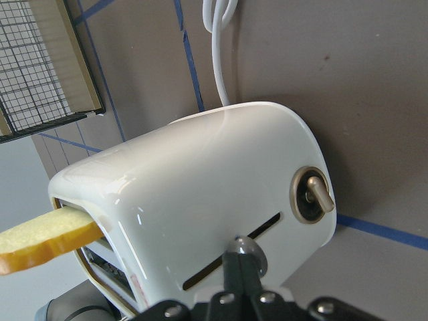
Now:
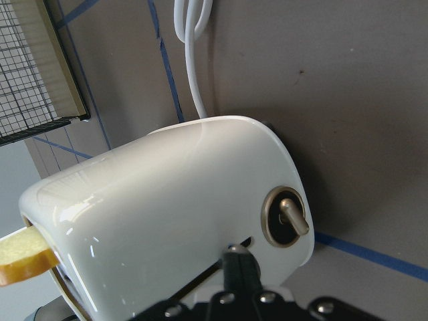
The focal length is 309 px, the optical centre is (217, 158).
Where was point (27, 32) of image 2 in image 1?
[44, 28]
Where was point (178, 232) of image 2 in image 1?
[216, 203]
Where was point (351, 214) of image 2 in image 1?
[372, 194]
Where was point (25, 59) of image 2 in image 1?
[41, 55]
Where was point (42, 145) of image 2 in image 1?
[51, 142]
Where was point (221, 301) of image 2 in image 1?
on the gripper
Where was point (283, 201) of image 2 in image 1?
[311, 179]
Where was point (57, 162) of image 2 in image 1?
[67, 158]
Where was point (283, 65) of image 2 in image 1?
[309, 51]
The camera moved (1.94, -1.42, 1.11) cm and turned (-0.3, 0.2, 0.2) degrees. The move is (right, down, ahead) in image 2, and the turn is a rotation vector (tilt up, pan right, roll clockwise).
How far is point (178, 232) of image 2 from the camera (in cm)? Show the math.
Same point in image 1: (216, 203)
Lens distortion: small
Corrected for the turn = (216, 203) rotated by (0.3, -0.2, -0.2) degrees = (215, 201)
Disparity in x = 215 − 178 = 37 px
Pixels from centre = 215 − 217 = -2 px
Depth = (focal length × move right − pixels from centre × move ahead) / disparity = (309 × 1.94 − (-2) × 1.11) / 37 = (599.46 − (-2.22)) / 37 = 601.68 / 37 = 16.3 cm
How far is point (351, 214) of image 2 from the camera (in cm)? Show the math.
Same point in image 1: (372, 194)
Lens distortion: small
Corrected for the turn = (372, 194) rotated by (0.3, -0.2, -0.2) degrees = (371, 192)
Disparity in y = 192 − 214 = -22 px
Pixels from centre = 192 − 158 = 34 px
Depth = (focal length × move down − pixels from centre × move ahead) / disparity = (309 × (-1.42) − 34 × 1.11) / (-22) = (-438.78 − 37.74) / (-22) = -476.52 / (-22) = 21.7 cm
